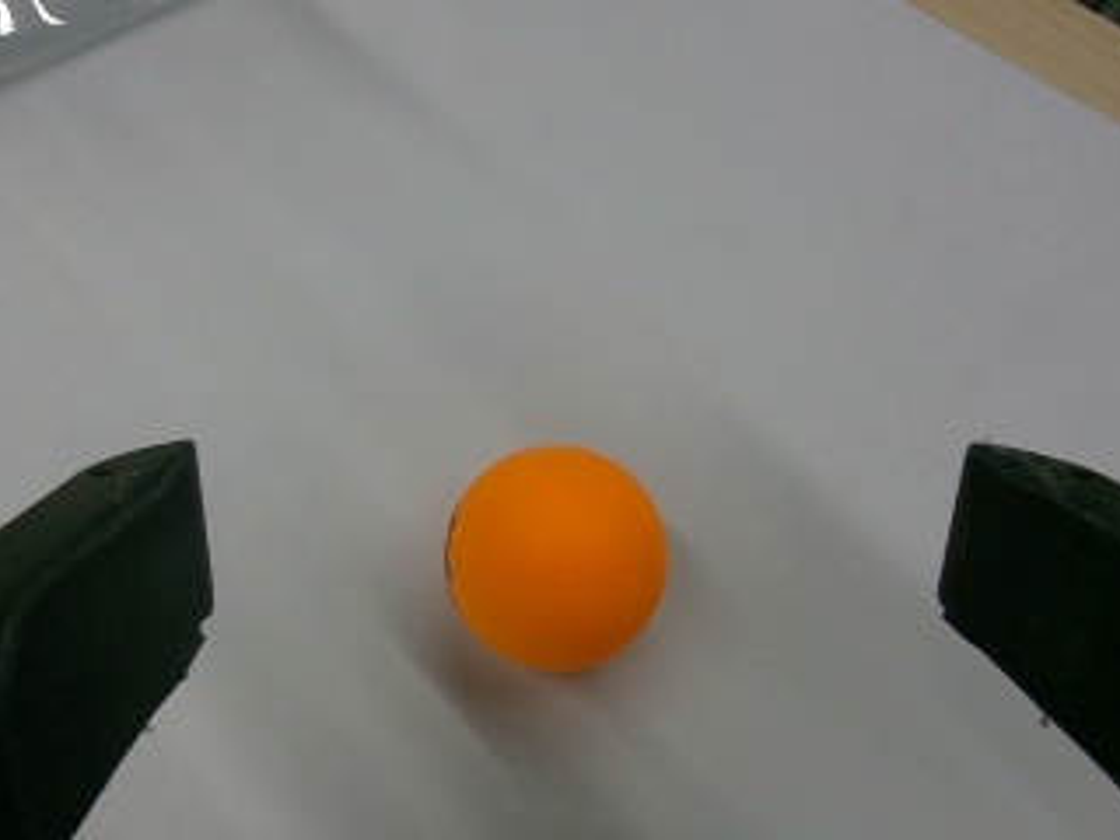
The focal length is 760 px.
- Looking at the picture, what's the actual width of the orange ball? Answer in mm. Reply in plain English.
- The real width of the orange ball is roughly 37 millimeters.
